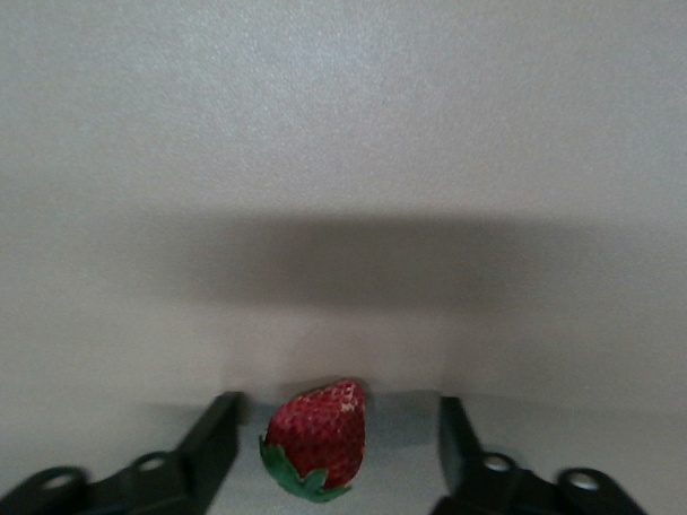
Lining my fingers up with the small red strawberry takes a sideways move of 0.5 cm to the left.
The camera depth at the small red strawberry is 12.7 cm.
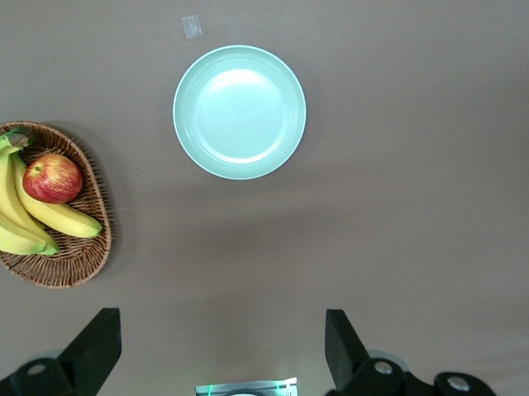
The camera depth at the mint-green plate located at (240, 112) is 53.2 cm.
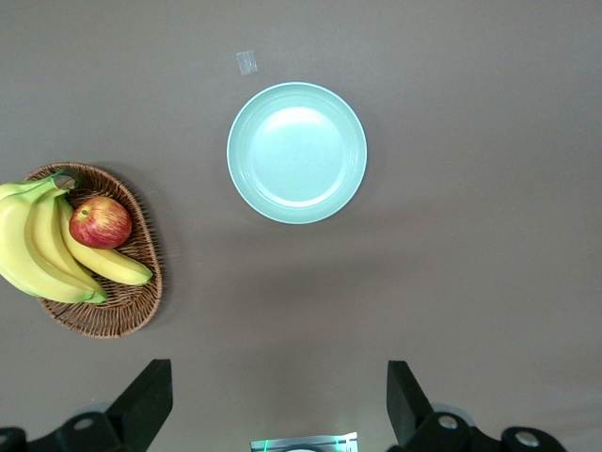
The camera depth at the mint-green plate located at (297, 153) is 53.2 cm.
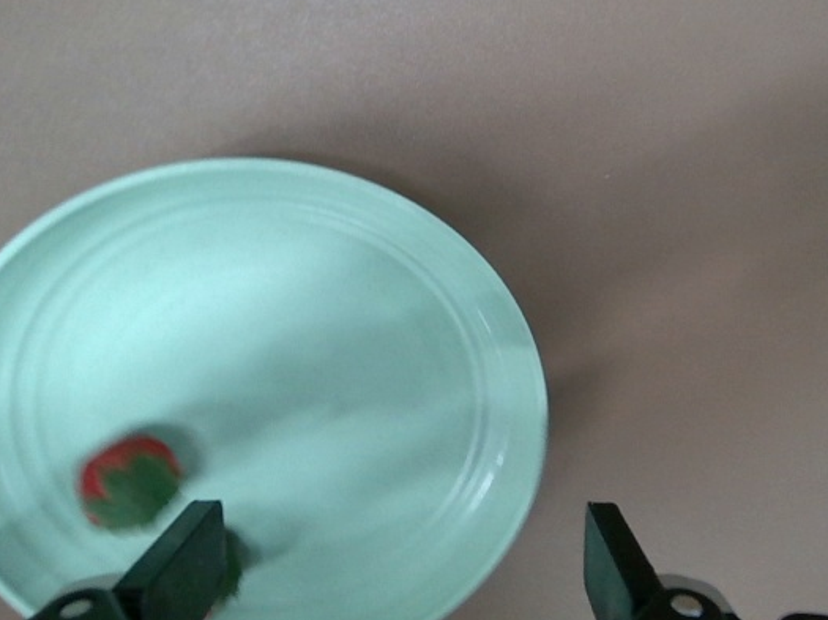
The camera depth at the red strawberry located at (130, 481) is 20.6 cm.
